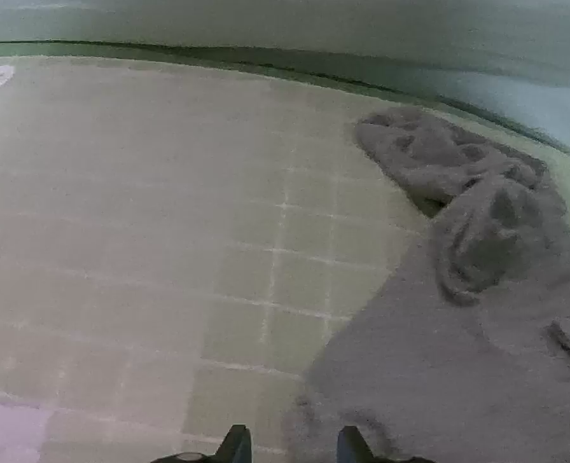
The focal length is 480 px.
Prompt: How do pixel 24,355 and pixel 278,174 compare, which is closer to the camera?
Response: Pixel 24,355

Prompt: I'd like to know which is nearer the camera: pixel 53,204 or pixel 106,63.
Response: Pixel 53,204

Prompt: depth of pixel 186,299
Roughly is fine. Say it as you would aloud.
Response: Twenty-seven centimetres

Prompt: Which is nearest the camera out of pixel 88,112 and pixel 478,363?
Response: Pixel 478,363

Prompt: How far does pixel 53,204 sit from pixel 478,363? Roughly is fine. Say it as you would aloud.
Response: Thirty-one centimetres

Prompt: How far apart, point to point, are pixel 24,355 and pixel 88,112? Roughly is fine. Say it as you would aloud.
Response: Twenty-four centimetres

